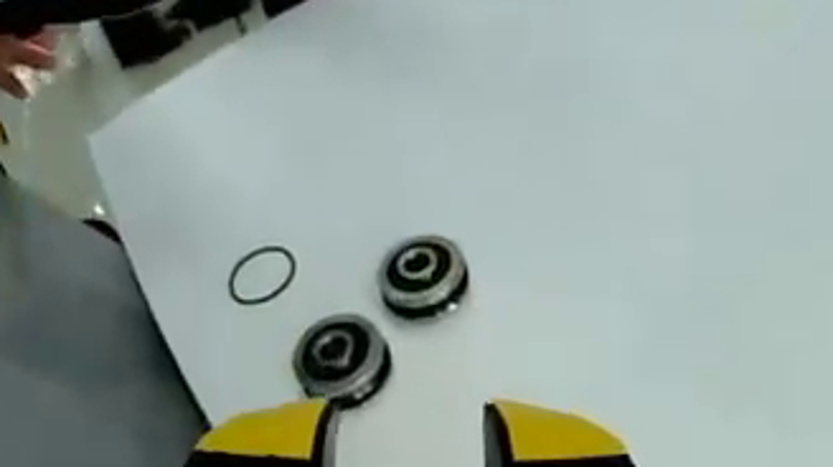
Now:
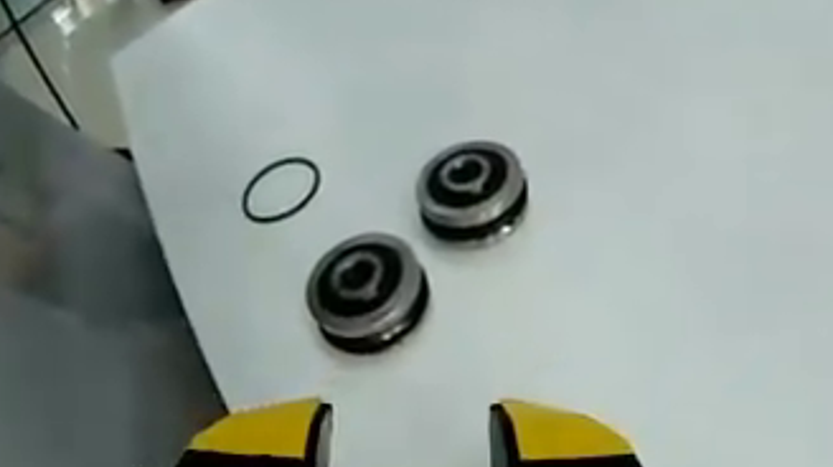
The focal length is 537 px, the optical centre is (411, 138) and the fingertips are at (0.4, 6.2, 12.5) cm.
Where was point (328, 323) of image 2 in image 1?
[311, 386]
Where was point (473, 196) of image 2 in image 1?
[424, 283]
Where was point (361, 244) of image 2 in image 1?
[335, 323]
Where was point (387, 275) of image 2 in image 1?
[357, 348]
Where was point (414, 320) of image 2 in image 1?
[380, 382]
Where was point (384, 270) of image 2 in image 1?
[355, 344]
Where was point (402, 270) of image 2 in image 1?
[369, 344]
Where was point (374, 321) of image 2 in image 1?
[348, 384]
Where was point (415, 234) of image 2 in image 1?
[378, 314]
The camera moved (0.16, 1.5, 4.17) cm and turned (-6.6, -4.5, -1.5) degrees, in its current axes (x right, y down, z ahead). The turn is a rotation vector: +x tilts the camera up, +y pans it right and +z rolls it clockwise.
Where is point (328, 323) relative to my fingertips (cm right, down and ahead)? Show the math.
Match in image 1: (311, 386)
Lens distortion: too large to triangulate
Depth by eye: about 17.0 cm
Right of the camera: about -2.7 cm
Down from the camera: about 6.2 cm
Offset = (right, down, depth) - fingertips = (-2.7, 6.2, 17.0) - (0.4, 6.2, 12.5) = (-3.1, 0.0, 4.5) cm
Between the fingers? no
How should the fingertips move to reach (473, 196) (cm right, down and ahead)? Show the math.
Match in image 1: (424, 283)
Lens distortion: too large to triangulate
Depth by eye: about 19.3 cm
Right of the camera = (x - centre x) * depth / focal length = (473 - 411) * 19.3 / 537 = 2.2 cm
Down from the camera = (y - centre y) * depth / focal length = (196 - 138) * 19.3 / 537 = 2.1 cm
Offset = (right, down, depth) - fingertips = (2.2, 2.1, 19.3) - (0.4, 6.2, 12.5) = (1.8, -4.1, 6.8) cm
Between the fingers? no
